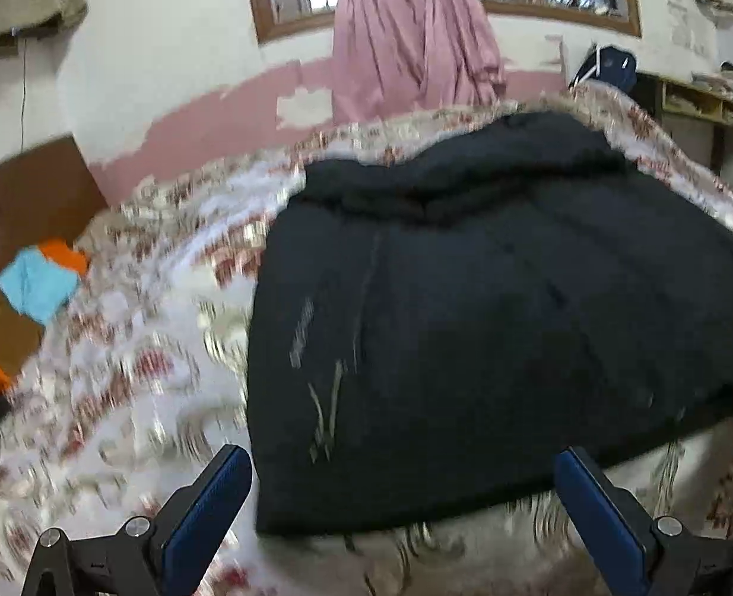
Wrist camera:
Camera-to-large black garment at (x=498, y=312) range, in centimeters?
approximately 20.6 centimetres
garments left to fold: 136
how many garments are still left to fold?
there are 136 garments left to fold.
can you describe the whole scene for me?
a black garment lies on a pale fabric with a red and gold floral pattern, and a gripper's two blue-padded fingers show at the bottom edge. behind it is a white wall with a patchy pink area, a pink cloth hanging by a wood-framed window, and some shelving on the right. on the left there's a brown panel with something light blue and orange near it.
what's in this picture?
a dark piece of clothing is spread out on a floral-patterned cloth, with two gripper fingers reaching in at the bottom.
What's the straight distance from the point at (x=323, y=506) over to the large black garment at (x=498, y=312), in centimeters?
approximately 14.9 centimetres
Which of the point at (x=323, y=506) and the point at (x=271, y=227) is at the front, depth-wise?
the point at (x=323, y=506)
